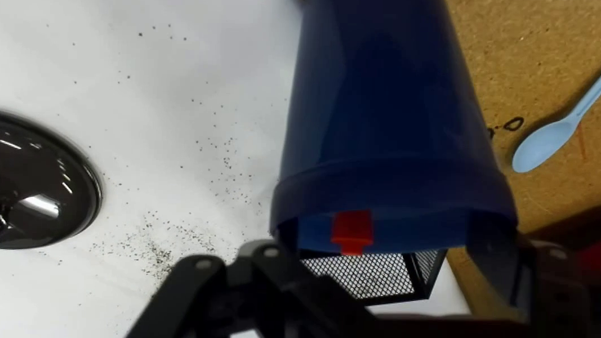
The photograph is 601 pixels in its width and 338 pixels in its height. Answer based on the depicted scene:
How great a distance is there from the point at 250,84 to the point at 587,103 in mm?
226

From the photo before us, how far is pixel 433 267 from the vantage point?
0.327 m

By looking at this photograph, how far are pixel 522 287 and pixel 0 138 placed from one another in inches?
10.54

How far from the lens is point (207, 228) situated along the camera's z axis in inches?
13.10

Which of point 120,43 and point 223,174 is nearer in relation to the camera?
point 120,43

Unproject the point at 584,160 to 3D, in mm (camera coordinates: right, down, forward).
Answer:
(230, -7, 330)

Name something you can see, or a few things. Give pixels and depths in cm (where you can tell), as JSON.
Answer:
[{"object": "black lid", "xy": [12, 178], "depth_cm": 25.4}, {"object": "red marker", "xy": [353, 230]}]

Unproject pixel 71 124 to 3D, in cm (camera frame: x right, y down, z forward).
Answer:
(-13.4, -2.6, 24.6)

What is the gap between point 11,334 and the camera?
40.3cm

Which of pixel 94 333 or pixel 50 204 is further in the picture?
pixel 94 333

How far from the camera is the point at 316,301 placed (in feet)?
0.299

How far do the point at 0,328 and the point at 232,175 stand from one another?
0.293 metres

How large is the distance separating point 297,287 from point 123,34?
0.572 ft

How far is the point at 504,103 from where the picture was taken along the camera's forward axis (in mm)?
278

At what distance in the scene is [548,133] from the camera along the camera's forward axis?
0.963 feet

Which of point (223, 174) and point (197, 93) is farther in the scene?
point (223, 174)

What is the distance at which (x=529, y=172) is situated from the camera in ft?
1.090

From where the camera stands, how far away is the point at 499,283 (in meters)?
0.138
